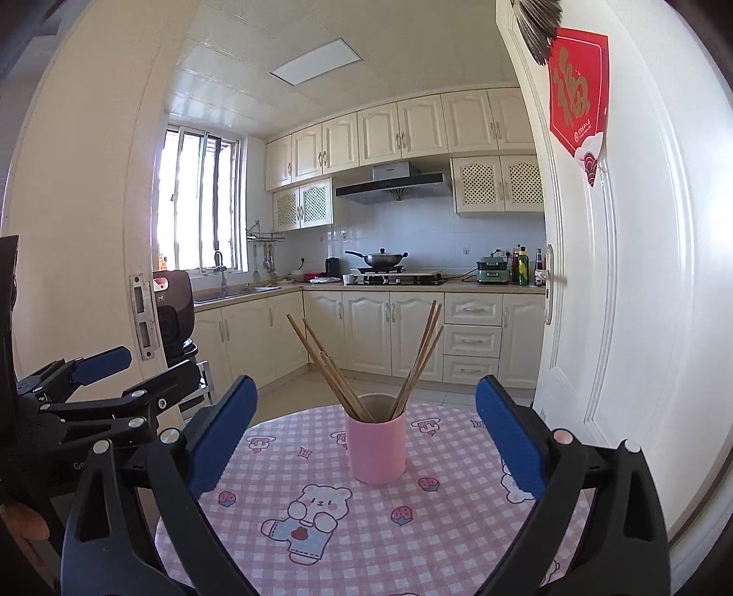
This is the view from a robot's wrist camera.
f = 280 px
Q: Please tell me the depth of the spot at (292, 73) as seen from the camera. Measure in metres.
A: 1.454 metres
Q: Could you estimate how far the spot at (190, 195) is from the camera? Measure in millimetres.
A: 1976 millimetres
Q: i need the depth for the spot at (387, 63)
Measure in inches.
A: 55.8 inches
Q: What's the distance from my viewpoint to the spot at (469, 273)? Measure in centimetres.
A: 222.0 centimetres
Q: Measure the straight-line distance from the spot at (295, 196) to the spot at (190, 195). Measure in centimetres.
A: 104.3 centimetres
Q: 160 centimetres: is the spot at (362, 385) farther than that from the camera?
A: Yes
